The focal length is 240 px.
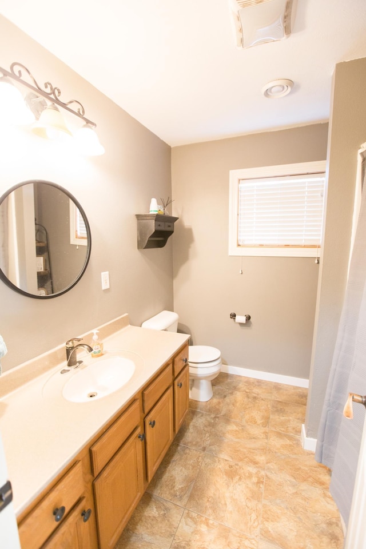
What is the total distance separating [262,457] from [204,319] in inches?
52.7

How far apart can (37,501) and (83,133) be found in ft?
5.01

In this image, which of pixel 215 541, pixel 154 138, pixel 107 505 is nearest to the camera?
pixel 107 505

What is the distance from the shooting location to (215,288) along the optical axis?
265 centimetres

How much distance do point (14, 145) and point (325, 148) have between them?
7.59 feet

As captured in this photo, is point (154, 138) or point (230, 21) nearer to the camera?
point (230, 21)

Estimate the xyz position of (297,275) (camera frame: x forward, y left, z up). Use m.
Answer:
(2.35, -1.09, -0.01)

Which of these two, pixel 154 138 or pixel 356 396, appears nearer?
pixel 356 396

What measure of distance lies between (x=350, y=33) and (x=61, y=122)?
1.45 metres

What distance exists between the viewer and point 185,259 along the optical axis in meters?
2.72

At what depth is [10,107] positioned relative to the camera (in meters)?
0.98

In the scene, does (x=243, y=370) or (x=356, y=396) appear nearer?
(x=356, y=396)

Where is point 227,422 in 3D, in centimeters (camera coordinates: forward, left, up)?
(202, -37, -123)

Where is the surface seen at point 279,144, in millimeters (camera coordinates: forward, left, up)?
(2256, -893, 1194)

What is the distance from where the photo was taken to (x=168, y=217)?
2.18 metres

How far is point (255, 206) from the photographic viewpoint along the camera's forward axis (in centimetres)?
242

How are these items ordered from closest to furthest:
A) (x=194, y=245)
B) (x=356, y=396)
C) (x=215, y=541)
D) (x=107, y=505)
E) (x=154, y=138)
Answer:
(x=356, y=396) < (x=107, y=505) < (x=215, y=541) < (x=154, y=138) < (x=194, y=245)

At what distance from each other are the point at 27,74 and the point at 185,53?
798mm

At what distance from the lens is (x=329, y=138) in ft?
4.93

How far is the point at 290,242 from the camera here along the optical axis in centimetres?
234

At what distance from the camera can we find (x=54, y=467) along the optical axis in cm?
76

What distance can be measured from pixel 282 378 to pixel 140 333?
1.66 metres

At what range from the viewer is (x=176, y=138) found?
7.87 feet
